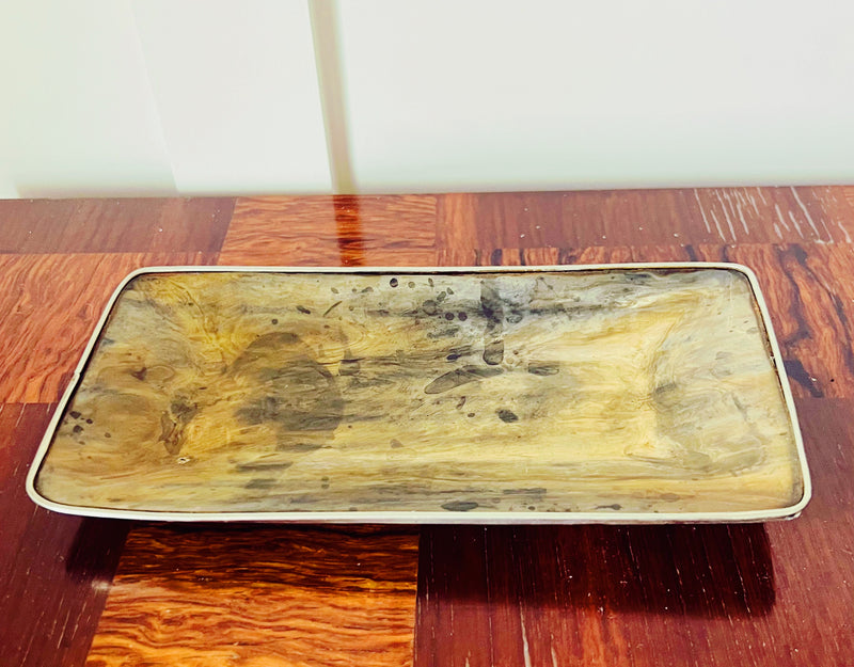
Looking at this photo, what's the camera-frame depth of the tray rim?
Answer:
about 19.5 inches
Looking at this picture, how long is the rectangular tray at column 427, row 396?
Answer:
about 12.4 inches
